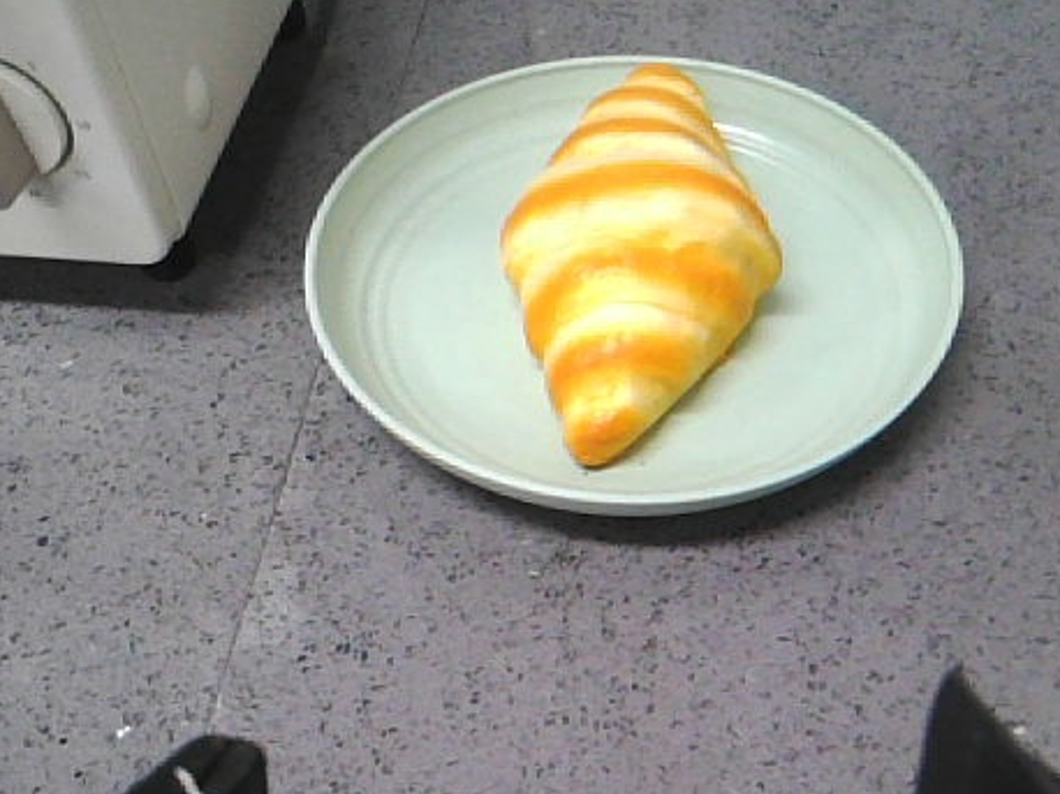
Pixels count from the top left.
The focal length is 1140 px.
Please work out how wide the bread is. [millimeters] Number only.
85
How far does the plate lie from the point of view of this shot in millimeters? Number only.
365
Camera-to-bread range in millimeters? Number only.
320
